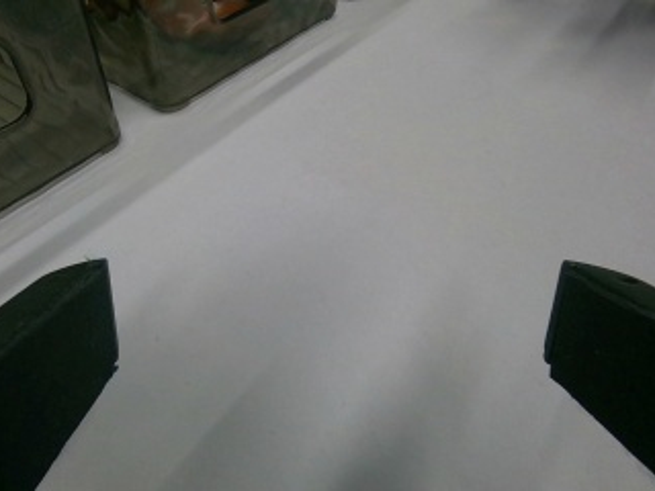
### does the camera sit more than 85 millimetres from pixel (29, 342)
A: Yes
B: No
B

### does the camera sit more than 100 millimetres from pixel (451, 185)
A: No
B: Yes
B

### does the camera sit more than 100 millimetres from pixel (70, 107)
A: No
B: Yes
B

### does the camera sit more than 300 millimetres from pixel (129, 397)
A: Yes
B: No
B

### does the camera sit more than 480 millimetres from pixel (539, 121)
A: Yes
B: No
B

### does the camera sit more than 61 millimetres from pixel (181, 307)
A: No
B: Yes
B

